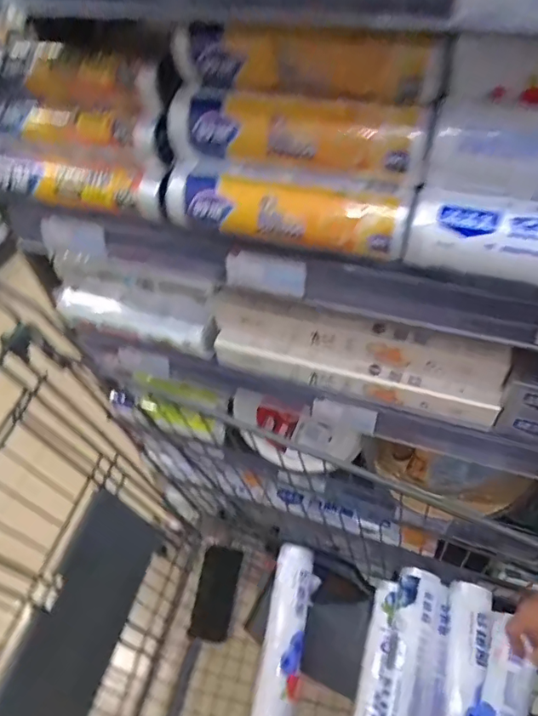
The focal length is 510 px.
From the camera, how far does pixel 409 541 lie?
0.851 m

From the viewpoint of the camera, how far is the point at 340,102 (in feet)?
1.229

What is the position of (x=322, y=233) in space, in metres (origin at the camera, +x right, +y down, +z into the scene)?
(0.042, -0.098, 0.404)

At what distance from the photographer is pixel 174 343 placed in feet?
2.016

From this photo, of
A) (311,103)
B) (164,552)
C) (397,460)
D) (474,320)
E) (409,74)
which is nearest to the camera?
(409,74)

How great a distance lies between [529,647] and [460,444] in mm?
225

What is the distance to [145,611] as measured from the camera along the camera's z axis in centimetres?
76.8

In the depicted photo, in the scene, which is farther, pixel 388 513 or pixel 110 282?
pixel 388 513

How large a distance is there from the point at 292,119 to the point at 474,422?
0.350 metres

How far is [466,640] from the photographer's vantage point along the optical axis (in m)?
0.685

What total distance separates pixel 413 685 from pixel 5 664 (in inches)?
18.88

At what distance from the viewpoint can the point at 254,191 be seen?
424 mm

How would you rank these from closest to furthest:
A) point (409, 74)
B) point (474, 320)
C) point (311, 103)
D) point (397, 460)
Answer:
point (409, 74) < point (311, 103) < point (474, 320) < point (397, 460)

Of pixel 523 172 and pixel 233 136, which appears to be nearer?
pixel 523 172

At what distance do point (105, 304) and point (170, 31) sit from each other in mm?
346

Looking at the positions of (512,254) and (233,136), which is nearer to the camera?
(512,254)

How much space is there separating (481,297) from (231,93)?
250mm

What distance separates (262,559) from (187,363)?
41.6 cm

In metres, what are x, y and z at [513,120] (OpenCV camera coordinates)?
(0.160, -0.155, 0.335)

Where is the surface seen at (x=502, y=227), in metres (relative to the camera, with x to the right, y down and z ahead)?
(0.164, -0.091, 0.360)

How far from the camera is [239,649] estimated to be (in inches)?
31.14

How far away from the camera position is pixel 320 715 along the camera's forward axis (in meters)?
0.731

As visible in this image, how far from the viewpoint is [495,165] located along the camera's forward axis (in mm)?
340
